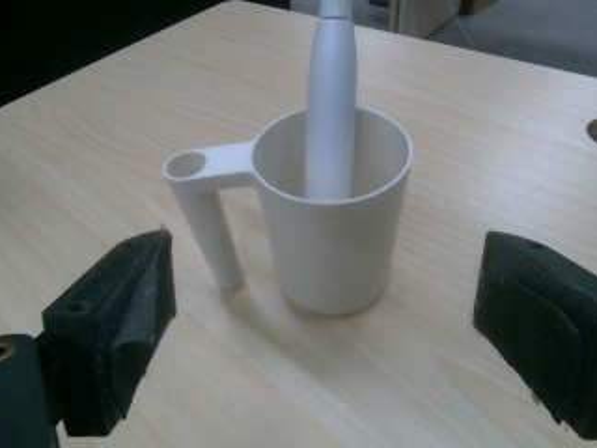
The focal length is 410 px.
Operator: The point at <144, 195> — depth? Round it. Say it as you would aloud.
Robot: Thirty-three centimetres.
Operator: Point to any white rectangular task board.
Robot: Can't see any white rectangular task board.
Operator: Roughly how far is the cup at pixel <336, 224> from the point at <540, 25> in the actual scene? Round it. Say it as you would aloud.
Robot: One hundred ninety-five centimetres.
Operator: The handle at pixel <204, 211> — depth? Round it. Say it as you would aloud.
Robot: Twenty centimetres.
Operator: depth of the point at <541, 133>
Round it. Say it as you would aloud.
Robot: Thirty-three centimetres.
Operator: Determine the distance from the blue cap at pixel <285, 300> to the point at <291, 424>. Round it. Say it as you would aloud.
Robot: Not in view.
